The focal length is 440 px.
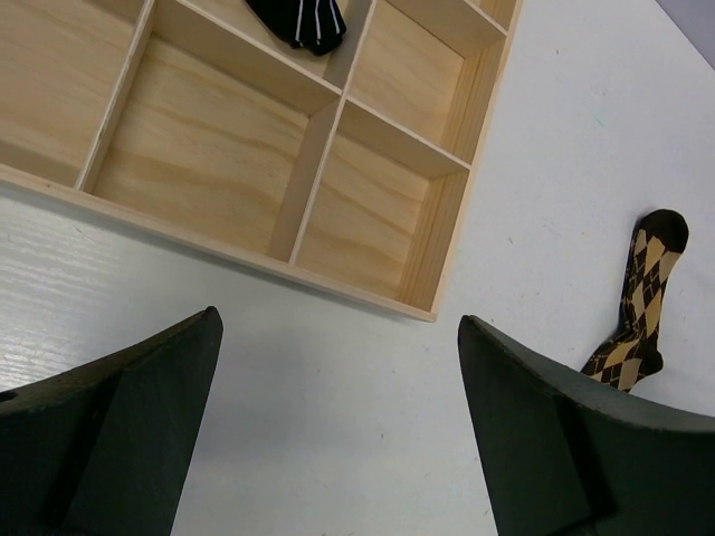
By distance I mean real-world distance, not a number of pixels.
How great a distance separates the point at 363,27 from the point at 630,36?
1.257ft

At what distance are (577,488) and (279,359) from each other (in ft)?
0.81

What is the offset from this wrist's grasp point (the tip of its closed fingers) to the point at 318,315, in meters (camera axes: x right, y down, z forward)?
(-0.020, 0.014, 0.164)

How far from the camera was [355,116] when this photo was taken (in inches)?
11.01

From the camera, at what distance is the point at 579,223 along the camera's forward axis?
17.69 inches

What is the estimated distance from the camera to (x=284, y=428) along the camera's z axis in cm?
30.5

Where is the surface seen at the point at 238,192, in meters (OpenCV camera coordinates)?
(-0.075, -0.050, 0.279)

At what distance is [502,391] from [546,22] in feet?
1.42

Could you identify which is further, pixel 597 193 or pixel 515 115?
pixel 597 193

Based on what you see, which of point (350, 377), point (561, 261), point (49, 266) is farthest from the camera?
point (561, 261)

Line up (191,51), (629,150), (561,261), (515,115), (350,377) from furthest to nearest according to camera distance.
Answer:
(629,150), (561,261), (515,115), (350,377), (191,51)

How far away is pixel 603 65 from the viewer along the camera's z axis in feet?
1.50

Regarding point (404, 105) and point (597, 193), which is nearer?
point (404, 105)

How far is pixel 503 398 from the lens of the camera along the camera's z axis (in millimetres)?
105

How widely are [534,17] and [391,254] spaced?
10.79 inches

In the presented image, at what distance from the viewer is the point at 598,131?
0.46 meters

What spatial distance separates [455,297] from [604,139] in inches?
10.30

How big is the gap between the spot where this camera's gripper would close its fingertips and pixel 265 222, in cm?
15.7

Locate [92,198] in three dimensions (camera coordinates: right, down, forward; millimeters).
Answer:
(-122, -34, 201)

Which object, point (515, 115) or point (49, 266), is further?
point (515, 115)

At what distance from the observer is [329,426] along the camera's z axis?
322 mm

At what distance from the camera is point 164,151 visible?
25.7 centimetres

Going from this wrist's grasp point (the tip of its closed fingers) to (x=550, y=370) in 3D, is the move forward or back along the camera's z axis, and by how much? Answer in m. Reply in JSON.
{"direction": "back", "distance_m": 0.054}

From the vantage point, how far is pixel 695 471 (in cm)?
5.0

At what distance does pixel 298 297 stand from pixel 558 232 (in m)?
0.28

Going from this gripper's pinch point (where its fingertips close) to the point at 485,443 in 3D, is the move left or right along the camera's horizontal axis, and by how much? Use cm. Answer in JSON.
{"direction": "right", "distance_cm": 4.2}

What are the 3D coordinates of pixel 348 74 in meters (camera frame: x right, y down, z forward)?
(-0.005, -0.119, 0.264)
